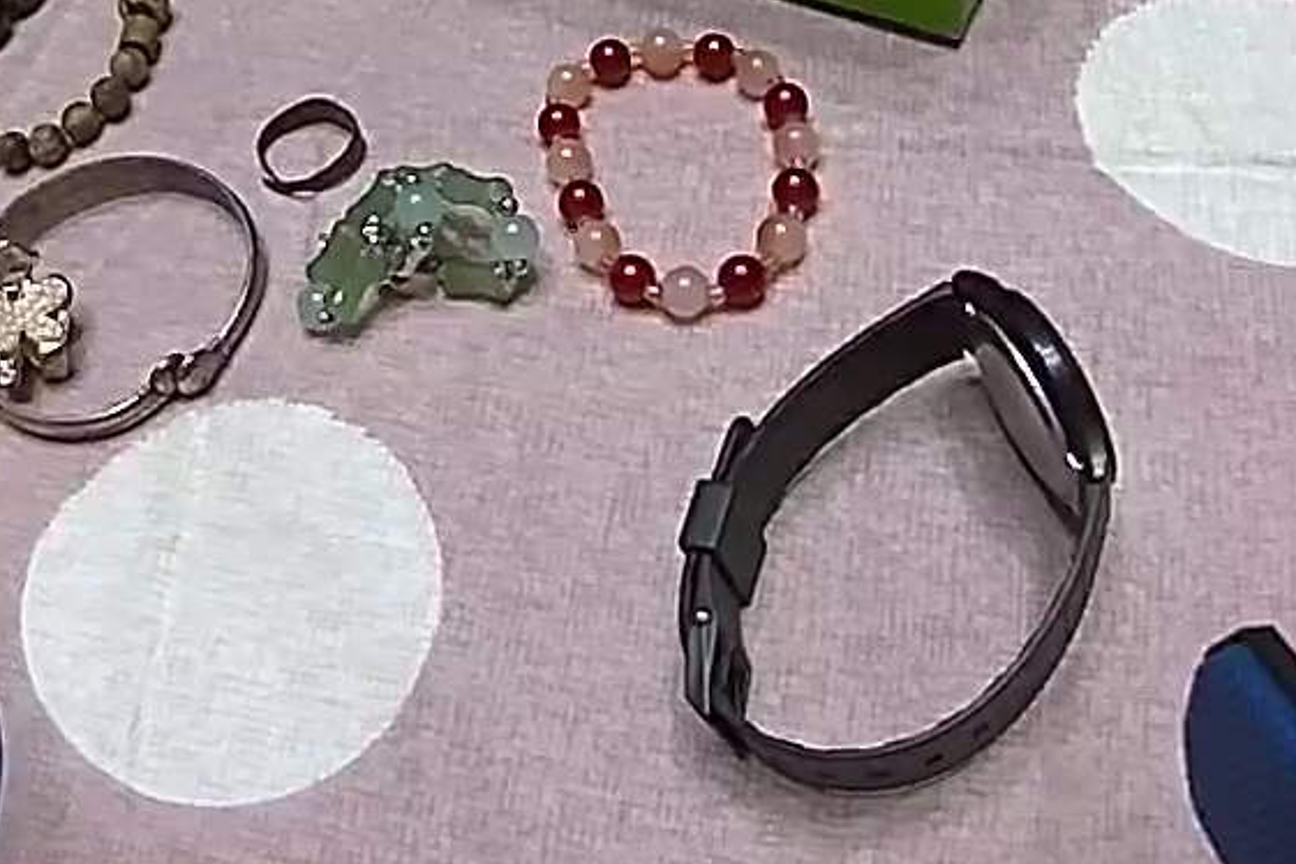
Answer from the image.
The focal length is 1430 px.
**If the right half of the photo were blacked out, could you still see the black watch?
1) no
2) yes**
1

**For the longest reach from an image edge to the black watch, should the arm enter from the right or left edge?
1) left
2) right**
1

